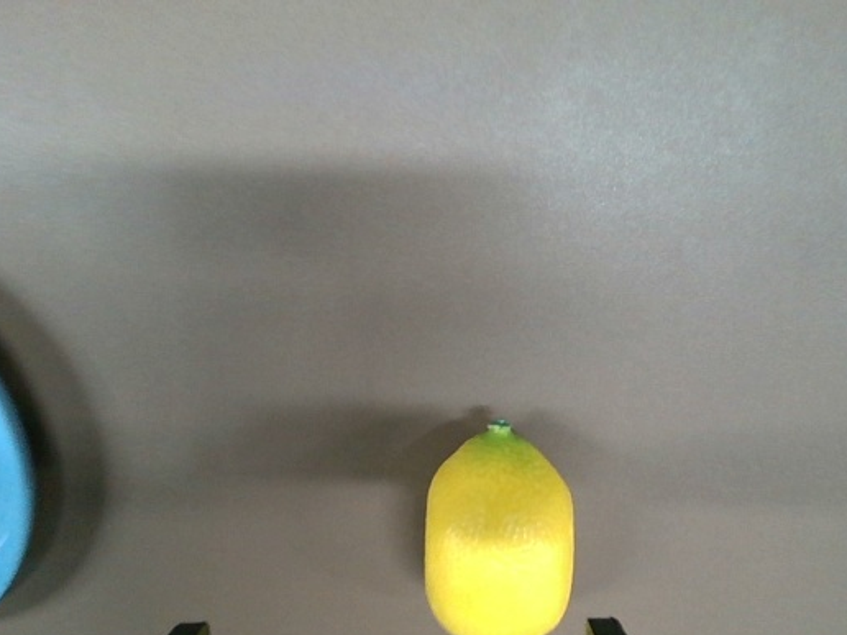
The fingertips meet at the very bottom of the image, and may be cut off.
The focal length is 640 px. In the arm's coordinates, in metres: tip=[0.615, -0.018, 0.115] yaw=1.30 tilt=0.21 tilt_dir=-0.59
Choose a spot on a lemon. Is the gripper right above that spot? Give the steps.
Lemon: pixel (498, 545)
Going straight down, the gripper lands at: (427, 479)
Offset right in the picture ≈ 0.027 m
Offset up in the picture ≈ -0.010 m
Picture right, in the arm's axes = (cos(yaw), sin(yaw)) = (cos(1.30), sin(1.30)) = (0.267, 0.964)
Picture up, in the arm's axes = (-sin(yaw), cos(yaw)) = (-0.964, 0.267)
Move = offset right · picture right + offset up · picture up = 0.027 · (0.267, 0.964) + (-0.010) · (-0.964, 0.267) = (0.017, 0.023) m
Target = tip + move = (0.615, -0.018) + (0.017, 0.023) = (0.632, 0.005) m
Length of the move = √(0.017² + 0.023²) = 0.029 m
Lined up (within 0.02 m)? 0.029 ≥ 0.02, so no
